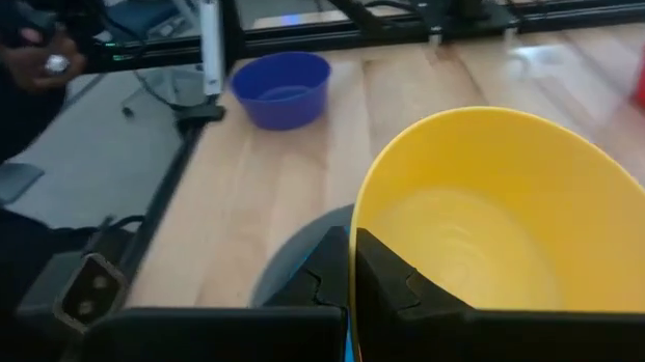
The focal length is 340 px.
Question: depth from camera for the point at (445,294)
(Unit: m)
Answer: 0.064 meters.

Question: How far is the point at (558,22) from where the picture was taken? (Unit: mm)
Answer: 497 millimeters.

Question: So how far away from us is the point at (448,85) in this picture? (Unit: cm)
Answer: 42.0 centimeters.

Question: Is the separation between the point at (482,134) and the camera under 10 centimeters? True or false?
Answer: False.

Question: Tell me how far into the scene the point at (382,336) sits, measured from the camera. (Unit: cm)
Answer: 6.6 centimeters.

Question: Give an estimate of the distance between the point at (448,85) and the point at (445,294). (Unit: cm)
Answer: 40.5 centimeters.

